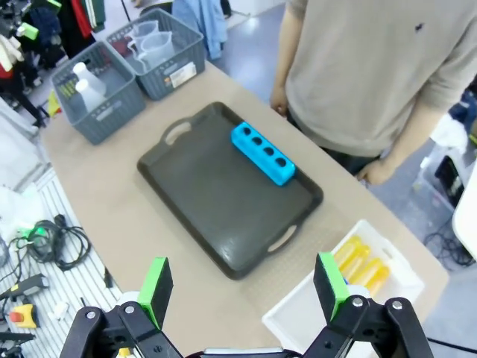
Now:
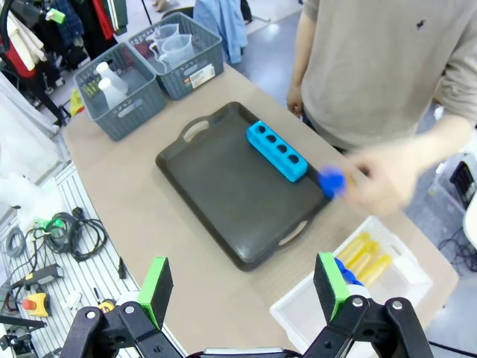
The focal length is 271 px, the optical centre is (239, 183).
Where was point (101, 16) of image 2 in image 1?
[79, 14]
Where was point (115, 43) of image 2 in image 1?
[93, 41]
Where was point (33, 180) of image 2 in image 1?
[13, 186]
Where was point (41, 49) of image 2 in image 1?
[18, 49]
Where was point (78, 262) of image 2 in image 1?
[63, 272]
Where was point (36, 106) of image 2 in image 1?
[15, 107]
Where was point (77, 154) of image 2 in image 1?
[57, 158]
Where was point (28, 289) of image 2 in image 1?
[14, 300]
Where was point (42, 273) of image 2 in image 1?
[27, 283]
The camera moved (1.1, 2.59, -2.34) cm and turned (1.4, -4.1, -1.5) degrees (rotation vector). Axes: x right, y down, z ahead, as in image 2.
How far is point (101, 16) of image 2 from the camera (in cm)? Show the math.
Match in image 1: (79, 14)
Lens distortion: too large to triangulate
Depth by eye ≈ 129.0 cm
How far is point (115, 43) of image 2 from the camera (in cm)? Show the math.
Match in image 1: (93, 41)
Lens distortion: too large to triangulate
Depth by eye ≈ 163.7 cm
